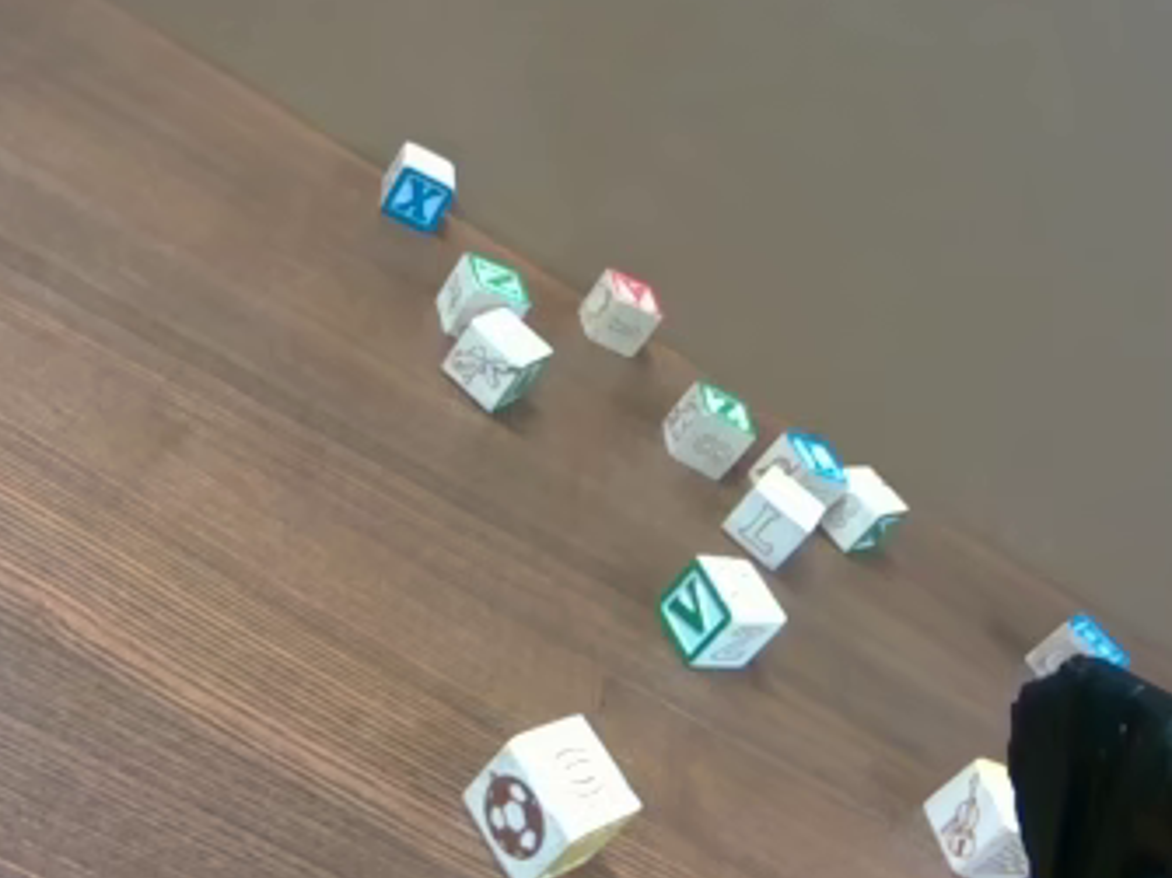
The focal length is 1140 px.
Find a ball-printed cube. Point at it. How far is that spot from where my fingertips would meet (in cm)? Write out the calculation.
Where the fingertips would meet: pixel (486, 719), depth ~ 9.5 cm
Ball-printed cube: pixel (547, 802), depth ~ 29.2 cm
Forward = object depth - fingertip depth = 29.2 - 9.5 = 19.7 cm
Right of the fingertips ~ 1.4 cm
Down from the fingertips ~ 9.1 cm
Straight-line distance = sqrt(forward**2 + right**2 + down**2) = sqrt(19.7**2 + 1.4**2 + 9.1**2) = 21.7 cm
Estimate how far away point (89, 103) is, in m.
0.507
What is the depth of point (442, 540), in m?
0.398
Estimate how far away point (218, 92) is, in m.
0.588
